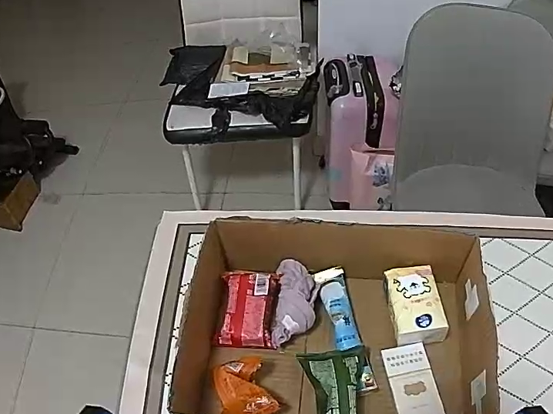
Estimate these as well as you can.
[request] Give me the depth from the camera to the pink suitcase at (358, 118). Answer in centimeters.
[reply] 125.0 cm from the camera.
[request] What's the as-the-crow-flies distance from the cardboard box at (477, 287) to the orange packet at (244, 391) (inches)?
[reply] Around 11.7 in, point to point.
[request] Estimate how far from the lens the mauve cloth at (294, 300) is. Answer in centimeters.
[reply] Approximately 57.3 cm.
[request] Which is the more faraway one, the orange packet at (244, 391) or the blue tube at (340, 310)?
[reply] The blue tube is farther.
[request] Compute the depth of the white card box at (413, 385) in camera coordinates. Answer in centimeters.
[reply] Estimated at 54.0 cm.
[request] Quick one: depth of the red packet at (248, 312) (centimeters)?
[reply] 57.4 cm or so.
